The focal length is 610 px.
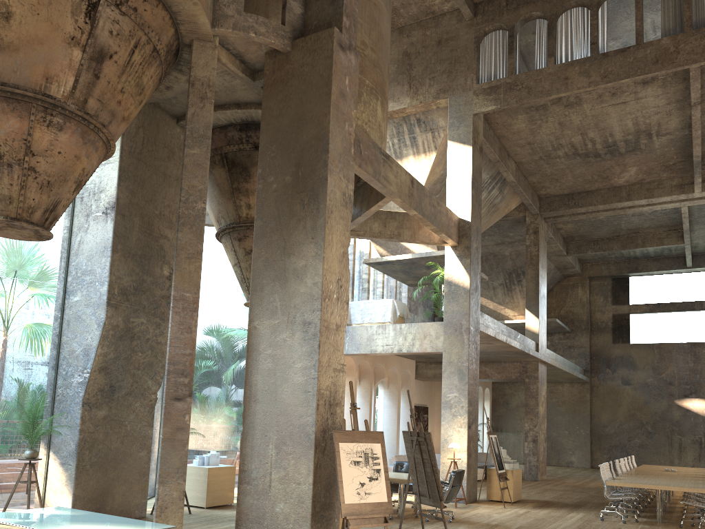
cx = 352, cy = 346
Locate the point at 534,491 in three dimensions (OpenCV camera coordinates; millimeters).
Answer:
(4841, 3856, 16084)

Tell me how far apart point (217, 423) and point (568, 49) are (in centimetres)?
4249

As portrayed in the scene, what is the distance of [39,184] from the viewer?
22.0ft

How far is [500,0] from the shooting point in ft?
45.8

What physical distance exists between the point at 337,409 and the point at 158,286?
13.0ft

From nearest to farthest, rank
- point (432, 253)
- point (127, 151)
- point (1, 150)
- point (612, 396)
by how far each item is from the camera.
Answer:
1. point (1, 150)
2. point (127, 151)
3. point (432, 253)
4. point (612, 396)

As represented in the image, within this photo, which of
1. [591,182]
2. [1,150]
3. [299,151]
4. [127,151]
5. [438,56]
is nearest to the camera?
[1,150]

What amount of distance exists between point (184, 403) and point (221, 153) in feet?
16.0

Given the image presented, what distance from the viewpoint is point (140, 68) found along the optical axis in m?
7.17

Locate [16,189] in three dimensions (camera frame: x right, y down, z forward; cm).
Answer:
(-367, -171, 660)

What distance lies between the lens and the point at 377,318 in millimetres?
15697

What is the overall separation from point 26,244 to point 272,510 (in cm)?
3844

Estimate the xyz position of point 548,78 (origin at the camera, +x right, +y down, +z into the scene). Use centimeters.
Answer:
(426, -581, 1316)

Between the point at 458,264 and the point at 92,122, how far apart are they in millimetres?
8670

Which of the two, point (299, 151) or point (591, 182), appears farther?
point (591, 182)

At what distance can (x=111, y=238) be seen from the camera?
877 cm

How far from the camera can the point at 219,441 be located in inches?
2048

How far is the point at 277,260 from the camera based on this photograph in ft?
24.5

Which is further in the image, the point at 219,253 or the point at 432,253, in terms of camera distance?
the point at 219,253

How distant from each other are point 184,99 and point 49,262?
3913 cm

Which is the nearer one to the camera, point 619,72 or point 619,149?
point 619,72

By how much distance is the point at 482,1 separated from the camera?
46.6ft

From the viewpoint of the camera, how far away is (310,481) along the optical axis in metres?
6.82
